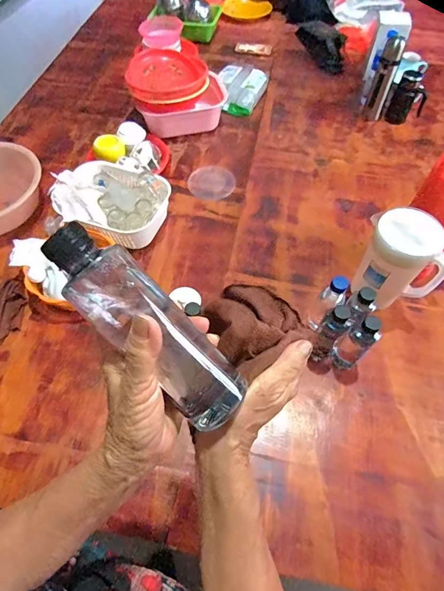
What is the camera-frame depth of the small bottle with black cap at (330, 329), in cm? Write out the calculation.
Edges: (349, 308), (311, 358)
Real size across the line of sight: about 13.0 cm
Apparent size = sqrt((349 - 311)^2 + (358 - 308)^2) = 63 px
Focal length: about 370 px
Depth = focal length * real size / apparent size = 370 * 13.0 / 63 = 76.3 cm
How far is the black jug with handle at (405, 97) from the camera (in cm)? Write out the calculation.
Edges: (419, 71), (396, 125)
Real size across the line of sight: about 19.6 cm
Apparent size = sqrt((419 - 396)^2 + (125 - 71)^2) = 59 px
Depth = focal length * real size / apparent size = 370 * 19.6 / 59 = 122.9 cm
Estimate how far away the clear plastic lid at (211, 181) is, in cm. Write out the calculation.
Edges: (187, 183), (236, 183)
Real size across the line of sight: about 15.3 cm
Apparent size = 236 - 187 = 49 px
Depth = focal length * real size / apparent size = 370 * 15.3 / 49 = 115.5 cm
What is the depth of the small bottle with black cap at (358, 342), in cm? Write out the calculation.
Edges: (332, 365), (379, 319)
Real size across the line of sight: about 13.1 cm
Apparent size = sqrt((379 - 332)^2 + (365 - 319)^2) = 66 px
Depth = focal length * real size / apparent size = 370 * 13.1 / 66 = 73.4 cm
